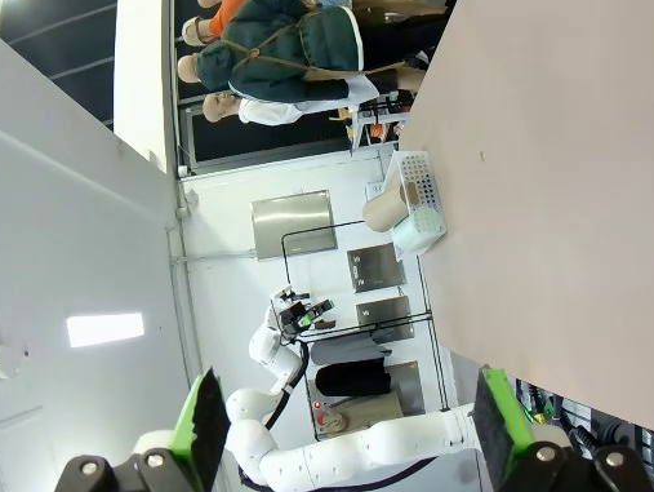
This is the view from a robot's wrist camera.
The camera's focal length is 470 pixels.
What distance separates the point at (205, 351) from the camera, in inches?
It's 161.5 in away.
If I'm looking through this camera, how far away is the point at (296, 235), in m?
Maybe 4.222 m.
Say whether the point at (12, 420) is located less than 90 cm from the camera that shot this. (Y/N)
N
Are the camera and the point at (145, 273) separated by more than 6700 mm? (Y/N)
N
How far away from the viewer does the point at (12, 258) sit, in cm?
About 178.0 cm.
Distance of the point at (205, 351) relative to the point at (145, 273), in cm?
Just about 113.7 cm.
